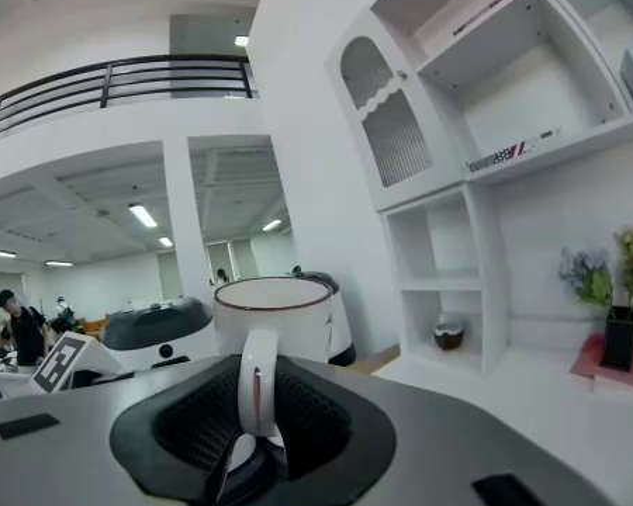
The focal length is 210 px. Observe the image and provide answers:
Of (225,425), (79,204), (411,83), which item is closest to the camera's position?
(225,425)

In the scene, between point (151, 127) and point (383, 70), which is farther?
point (151, 127)

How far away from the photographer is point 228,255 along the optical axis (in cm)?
541.6

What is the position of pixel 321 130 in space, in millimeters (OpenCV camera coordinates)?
(57, -780, 1261)

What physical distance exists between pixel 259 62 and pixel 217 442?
8.882ft

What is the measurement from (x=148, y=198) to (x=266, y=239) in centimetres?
323.5

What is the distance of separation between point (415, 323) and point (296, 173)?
1.360 metres

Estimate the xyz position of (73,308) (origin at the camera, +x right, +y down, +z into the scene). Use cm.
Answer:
(-642.3, 162.9, 334.9)

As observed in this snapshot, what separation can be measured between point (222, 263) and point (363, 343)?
16.247 ft

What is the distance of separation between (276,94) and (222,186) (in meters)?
1.728

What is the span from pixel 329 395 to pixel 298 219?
5.591 ft

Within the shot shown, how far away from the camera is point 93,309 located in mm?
3678

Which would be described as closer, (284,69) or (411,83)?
(411,83)

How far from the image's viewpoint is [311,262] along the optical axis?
5.524ft

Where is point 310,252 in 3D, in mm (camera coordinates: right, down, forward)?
(-48, -5, 1683)

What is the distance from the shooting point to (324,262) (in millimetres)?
1530

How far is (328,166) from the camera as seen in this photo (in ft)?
4.239

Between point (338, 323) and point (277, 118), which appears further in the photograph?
point (277, 118)

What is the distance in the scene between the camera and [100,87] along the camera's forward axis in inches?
44.15

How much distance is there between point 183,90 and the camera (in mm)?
1633

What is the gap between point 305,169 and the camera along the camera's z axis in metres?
1.507

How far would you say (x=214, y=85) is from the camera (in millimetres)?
1814

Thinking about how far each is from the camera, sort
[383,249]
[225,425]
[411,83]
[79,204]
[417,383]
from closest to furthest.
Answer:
[225,425], [411,83], [417,383], [383,249], [79,204]
